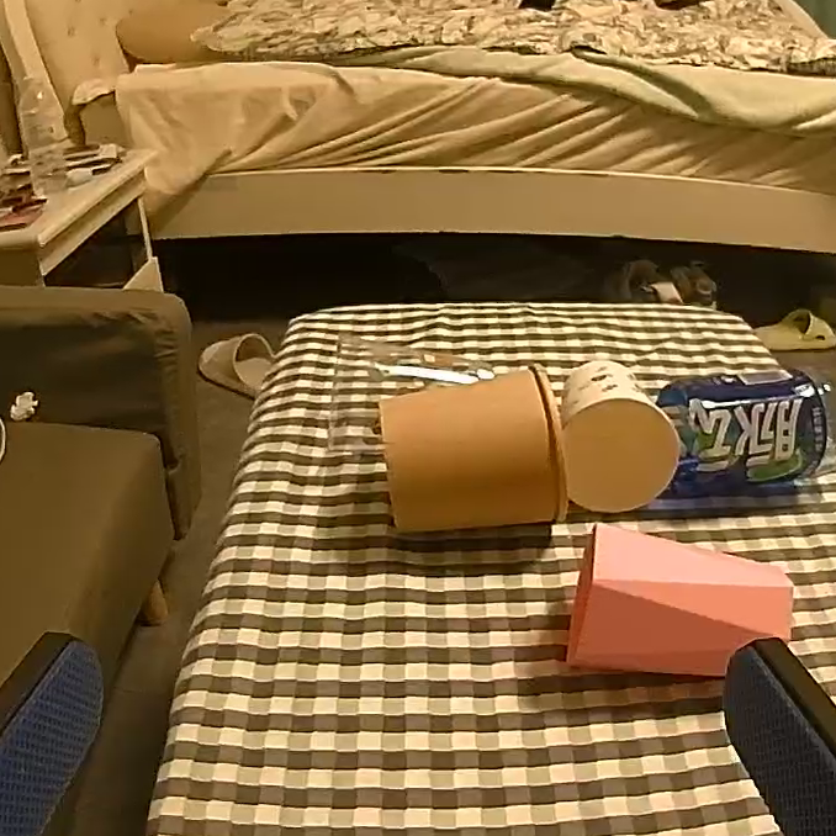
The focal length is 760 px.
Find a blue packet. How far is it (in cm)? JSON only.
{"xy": [750, 430], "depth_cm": 40.1}
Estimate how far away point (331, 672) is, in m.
0.338
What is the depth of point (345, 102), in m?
1.412
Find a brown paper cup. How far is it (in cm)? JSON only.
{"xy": [470, 453], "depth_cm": 37.1}
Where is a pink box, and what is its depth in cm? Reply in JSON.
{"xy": [655, 603], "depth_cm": 30.0}
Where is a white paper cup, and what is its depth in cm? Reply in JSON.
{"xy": [620, 446], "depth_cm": 40.5}
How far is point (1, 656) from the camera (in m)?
0.585
